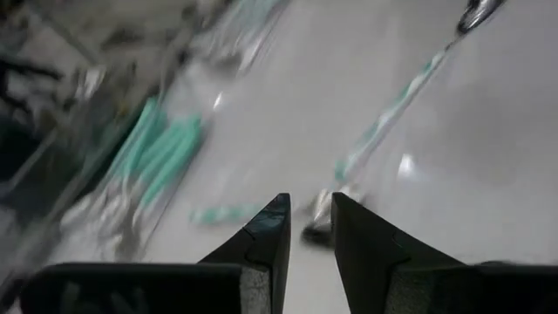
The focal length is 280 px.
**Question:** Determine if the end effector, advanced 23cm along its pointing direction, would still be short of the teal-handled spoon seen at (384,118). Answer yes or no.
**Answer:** no

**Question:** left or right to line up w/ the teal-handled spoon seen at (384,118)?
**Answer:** right

